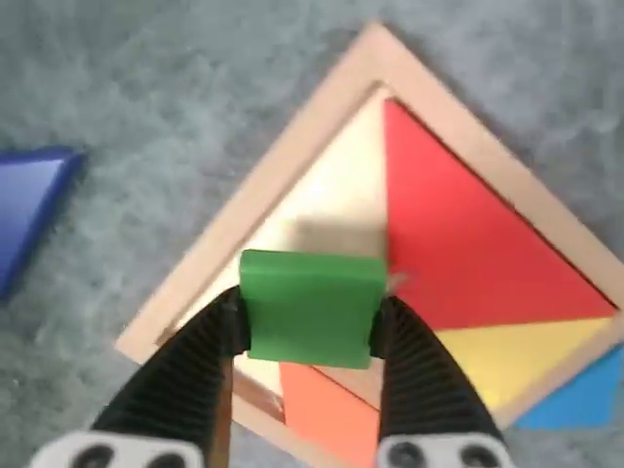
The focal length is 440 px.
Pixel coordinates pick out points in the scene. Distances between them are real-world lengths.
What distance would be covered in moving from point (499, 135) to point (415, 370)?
71mm

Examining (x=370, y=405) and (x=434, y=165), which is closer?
(x=434, y=165)

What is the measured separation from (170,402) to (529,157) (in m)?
0.11

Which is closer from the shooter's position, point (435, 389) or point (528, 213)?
point (435, 389)

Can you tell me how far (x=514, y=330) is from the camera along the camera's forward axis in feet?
0.46

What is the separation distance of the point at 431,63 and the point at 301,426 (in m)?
0.12

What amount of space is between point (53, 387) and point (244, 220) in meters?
0.10

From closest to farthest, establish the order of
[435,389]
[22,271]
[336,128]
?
[435,389]
[336,128]
[22,271]

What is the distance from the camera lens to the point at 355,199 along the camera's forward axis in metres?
0.13

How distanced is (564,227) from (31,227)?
0.15 m

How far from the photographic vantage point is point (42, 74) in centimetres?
12.0

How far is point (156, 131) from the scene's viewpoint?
124 mm

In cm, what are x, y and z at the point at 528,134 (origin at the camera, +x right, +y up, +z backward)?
(6.2, 2.7, -12.5)

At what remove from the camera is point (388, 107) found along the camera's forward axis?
0.12 metres

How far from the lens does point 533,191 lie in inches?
4.85

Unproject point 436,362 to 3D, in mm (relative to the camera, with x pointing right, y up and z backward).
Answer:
(28, -29, -97)

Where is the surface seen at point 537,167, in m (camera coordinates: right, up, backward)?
(0.067, 0.018, -0.128)

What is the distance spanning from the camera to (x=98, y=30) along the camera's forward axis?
0.12 metres

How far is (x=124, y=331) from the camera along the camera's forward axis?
15.0 cm

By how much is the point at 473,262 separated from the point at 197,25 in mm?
101

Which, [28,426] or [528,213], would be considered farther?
[28,426]

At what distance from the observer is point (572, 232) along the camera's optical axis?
128mm

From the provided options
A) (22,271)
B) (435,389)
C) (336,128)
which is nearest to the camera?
(435,389)
